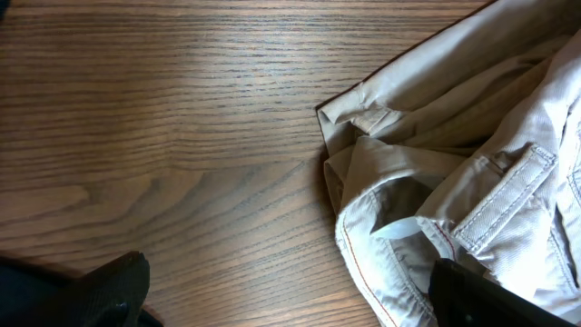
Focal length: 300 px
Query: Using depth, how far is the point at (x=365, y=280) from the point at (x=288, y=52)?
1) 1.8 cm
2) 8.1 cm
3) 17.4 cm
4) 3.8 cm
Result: 3) 17.4 cm
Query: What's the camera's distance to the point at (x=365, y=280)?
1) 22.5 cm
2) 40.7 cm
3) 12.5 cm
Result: 1) 22.5 cm
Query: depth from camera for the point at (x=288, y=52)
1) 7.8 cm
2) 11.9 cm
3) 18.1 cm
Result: 3) 18.1 cm
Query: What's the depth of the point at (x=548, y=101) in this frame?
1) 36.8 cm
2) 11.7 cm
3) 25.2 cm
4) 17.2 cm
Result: 4) 17.2 cm
